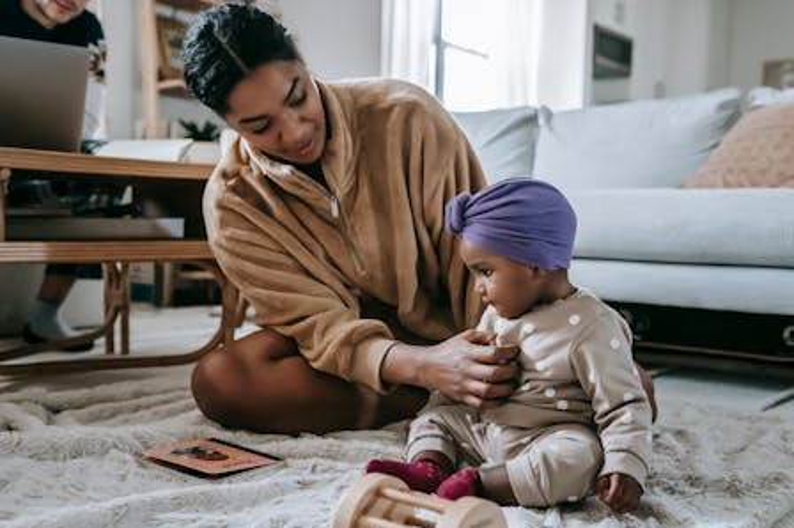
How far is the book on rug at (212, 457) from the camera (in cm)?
114.1
